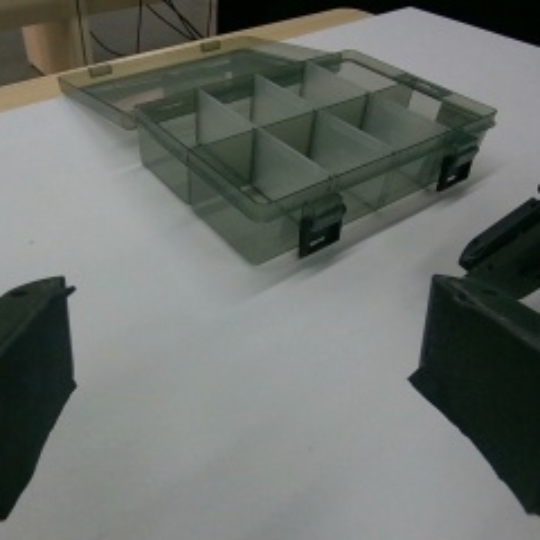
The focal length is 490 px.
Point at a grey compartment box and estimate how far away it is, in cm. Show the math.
Pixel: (246, 151)
Opposite edges: (147, 166), (494, 111)
Apparent size = √((494 − 147)² + (166 − 111)²) = 351 px
Physical size ≈ 22.5 cm
Depth = focal length × physical size / apparent size = 490 × 22.5 / 351 = 31.4 cm
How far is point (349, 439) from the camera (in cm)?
19.0
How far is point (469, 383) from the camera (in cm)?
8.4
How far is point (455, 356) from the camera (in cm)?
8.8
